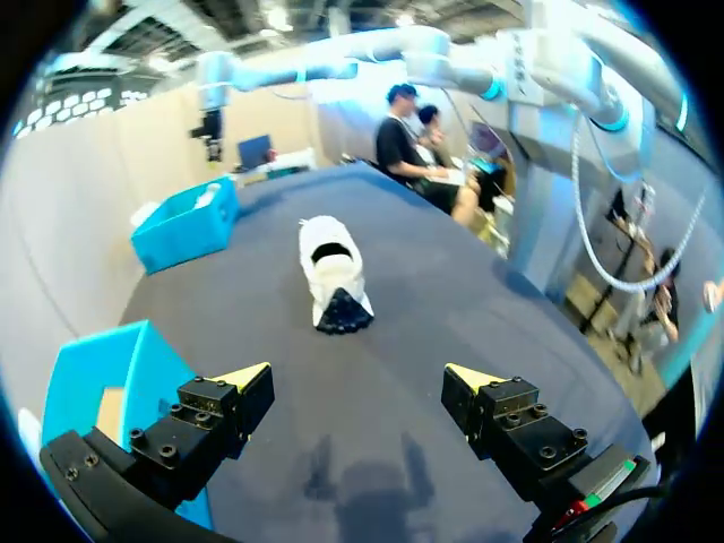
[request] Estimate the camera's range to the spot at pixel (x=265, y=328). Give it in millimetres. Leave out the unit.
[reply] 373
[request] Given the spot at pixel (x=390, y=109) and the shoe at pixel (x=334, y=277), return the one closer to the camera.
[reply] shoe at pixel (x=334, y=277)
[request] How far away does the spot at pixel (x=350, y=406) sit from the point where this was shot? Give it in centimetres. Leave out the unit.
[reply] 26.9
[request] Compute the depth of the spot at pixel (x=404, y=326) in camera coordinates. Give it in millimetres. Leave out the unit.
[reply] 365
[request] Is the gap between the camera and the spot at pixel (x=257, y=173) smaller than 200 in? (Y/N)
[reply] Y
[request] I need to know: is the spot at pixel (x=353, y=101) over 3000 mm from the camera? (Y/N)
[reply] N
